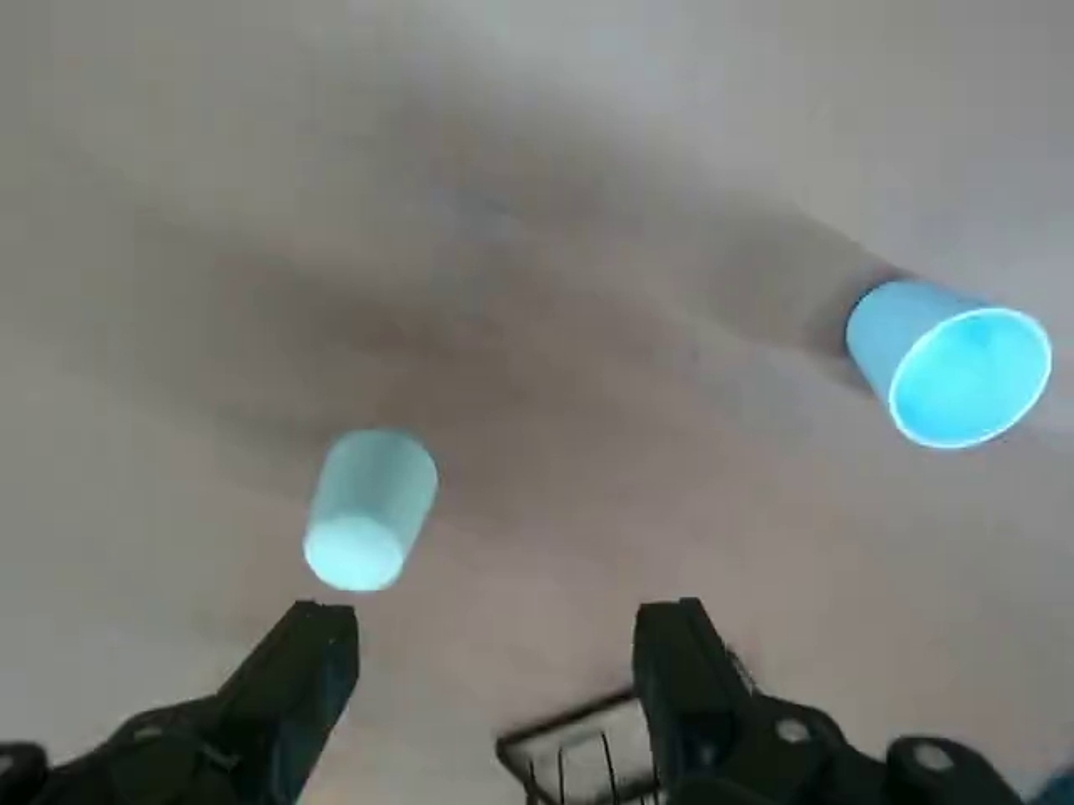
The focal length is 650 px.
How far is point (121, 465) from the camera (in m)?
0.431
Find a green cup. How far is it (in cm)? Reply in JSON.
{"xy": [370, 510], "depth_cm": 36.7}
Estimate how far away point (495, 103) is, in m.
0.334
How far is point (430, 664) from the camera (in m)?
0.522
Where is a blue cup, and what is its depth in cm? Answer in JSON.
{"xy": [948, 361], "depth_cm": 37.9}
